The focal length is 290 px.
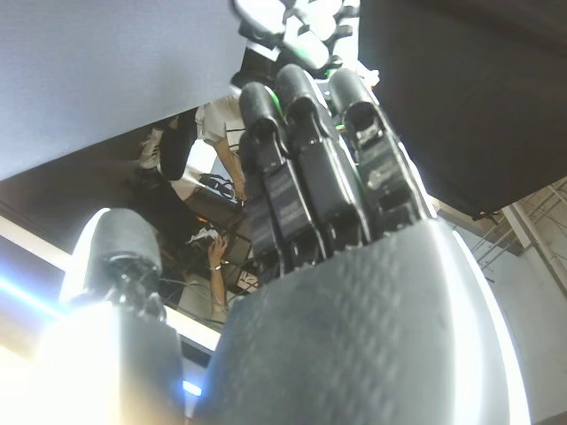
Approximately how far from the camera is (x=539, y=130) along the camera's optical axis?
3.579ft

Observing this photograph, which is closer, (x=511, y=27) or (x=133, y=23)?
(x=133, y=23)

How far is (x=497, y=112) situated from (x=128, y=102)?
1237 mm

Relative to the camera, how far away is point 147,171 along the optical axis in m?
2.163

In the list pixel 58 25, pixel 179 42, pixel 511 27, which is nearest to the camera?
pixel 58 25

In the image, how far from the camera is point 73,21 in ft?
0.993

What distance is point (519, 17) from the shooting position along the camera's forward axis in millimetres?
880

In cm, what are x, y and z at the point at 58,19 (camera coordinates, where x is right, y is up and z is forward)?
(-24.9, 21.0, 28.6)

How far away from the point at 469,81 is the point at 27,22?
123.9 centimetres

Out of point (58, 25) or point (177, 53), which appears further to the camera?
point (177, 53)

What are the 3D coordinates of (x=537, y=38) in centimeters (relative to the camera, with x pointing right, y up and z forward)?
(74.2, 59.6, 89.9)

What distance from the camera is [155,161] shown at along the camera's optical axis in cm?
219.5

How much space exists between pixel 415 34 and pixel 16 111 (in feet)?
3.821

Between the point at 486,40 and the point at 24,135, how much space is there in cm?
124.0

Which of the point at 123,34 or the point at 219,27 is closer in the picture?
the point at 123,34

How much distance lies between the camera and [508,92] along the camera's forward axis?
104.4cm

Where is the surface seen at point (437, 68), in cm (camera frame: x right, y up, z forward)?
(50.1, 59.0, 108.5)

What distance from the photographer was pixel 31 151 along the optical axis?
1.095ft

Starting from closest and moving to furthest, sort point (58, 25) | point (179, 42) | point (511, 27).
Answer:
1. point (58, 25)
2. point (179, 42)
3. point (511, 27)

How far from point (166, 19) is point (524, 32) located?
1066 millimetres

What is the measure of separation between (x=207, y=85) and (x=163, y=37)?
224 millimetres

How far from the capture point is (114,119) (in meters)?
0.438

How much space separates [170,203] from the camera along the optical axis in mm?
2416
